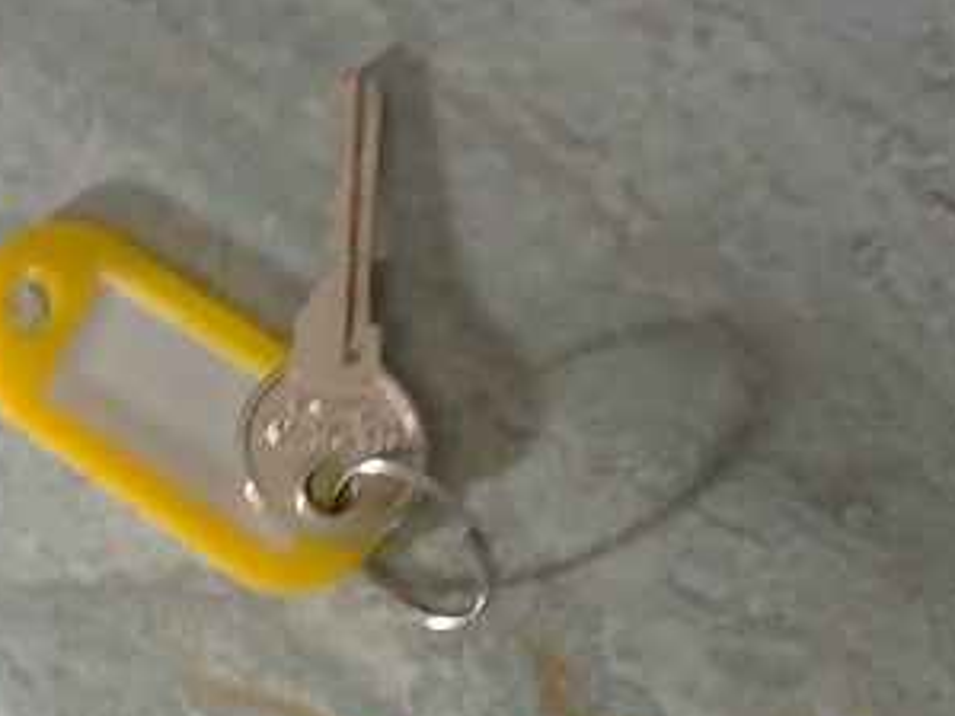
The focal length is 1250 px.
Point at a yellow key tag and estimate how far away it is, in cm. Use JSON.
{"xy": [103, 353], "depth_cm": 12.5}
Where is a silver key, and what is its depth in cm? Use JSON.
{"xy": [330, 410], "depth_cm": 11.8}
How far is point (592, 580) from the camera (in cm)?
11.5
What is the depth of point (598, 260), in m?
0.107
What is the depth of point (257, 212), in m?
0.117
